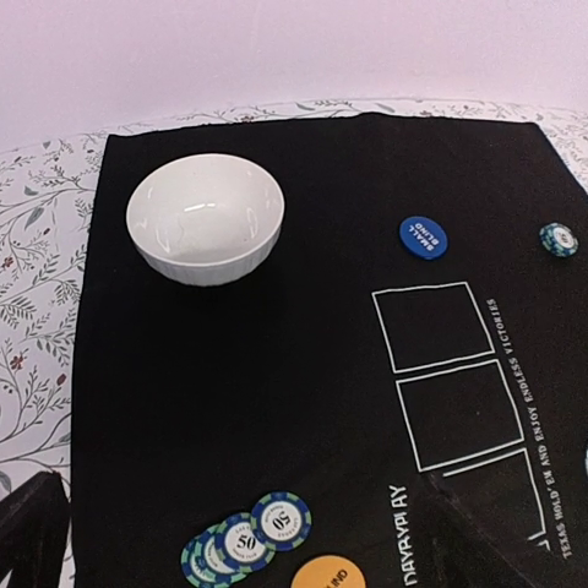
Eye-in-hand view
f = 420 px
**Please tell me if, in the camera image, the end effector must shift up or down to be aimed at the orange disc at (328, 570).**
Down

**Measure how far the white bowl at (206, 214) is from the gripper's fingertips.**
285 mm

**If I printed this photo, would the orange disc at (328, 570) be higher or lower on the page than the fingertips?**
Lower

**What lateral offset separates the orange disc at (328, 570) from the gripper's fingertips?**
59 mm to the right

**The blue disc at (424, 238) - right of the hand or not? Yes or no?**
Yes

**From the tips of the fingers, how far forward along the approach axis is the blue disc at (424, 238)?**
282 mm

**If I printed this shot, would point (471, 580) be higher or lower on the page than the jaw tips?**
Lower

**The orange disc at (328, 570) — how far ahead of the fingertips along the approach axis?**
60 mm

